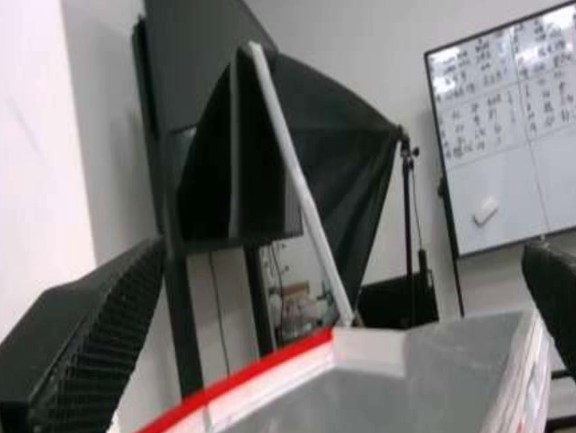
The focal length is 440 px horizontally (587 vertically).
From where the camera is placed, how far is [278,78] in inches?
51.08

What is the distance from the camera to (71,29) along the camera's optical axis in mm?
925

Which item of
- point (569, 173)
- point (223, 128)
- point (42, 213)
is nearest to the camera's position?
point (42, 213)

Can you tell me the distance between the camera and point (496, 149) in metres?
2.274

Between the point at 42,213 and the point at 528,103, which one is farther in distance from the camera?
the point at 528,103

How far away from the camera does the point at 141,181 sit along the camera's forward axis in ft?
3.422

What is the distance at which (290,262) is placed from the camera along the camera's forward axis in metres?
2.783

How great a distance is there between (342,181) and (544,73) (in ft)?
5.145

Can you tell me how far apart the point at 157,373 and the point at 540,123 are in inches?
83.70

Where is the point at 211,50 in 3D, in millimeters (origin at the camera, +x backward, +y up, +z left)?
(-1090, 306, 188)

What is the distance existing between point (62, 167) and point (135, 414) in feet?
1.305

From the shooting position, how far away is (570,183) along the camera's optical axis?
2.178 metres

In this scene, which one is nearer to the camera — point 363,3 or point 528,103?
point 528,103

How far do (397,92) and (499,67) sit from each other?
2.026ft

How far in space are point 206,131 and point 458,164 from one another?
1.746 meters

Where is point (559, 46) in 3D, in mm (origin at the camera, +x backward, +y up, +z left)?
(-2186, 656, -1402)

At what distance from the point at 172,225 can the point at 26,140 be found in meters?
0.345

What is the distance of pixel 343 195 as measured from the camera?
1.274 m

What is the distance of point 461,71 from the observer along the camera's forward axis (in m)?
2.326

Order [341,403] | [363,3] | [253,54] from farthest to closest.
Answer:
[363,3] > [253,54] > [341,403]

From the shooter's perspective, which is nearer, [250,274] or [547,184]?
[250,274]

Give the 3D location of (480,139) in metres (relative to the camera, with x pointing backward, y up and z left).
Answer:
(-2.298, 0.311, -1.035)

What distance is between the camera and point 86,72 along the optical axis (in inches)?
36.88
